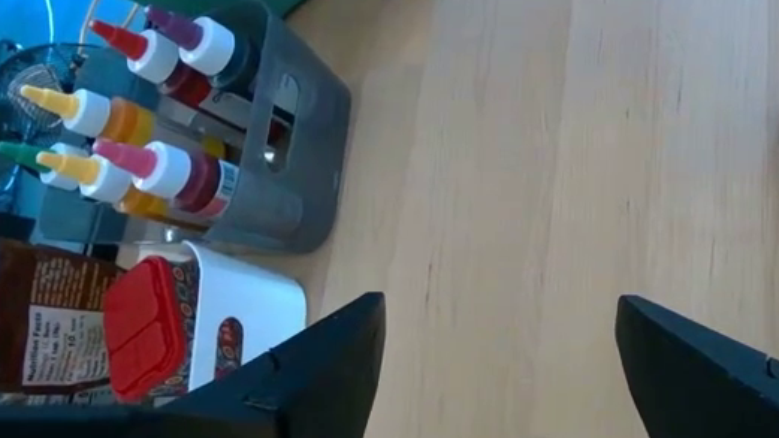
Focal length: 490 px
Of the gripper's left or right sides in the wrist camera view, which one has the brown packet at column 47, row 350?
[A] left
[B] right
A
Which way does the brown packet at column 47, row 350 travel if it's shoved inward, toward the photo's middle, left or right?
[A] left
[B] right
B
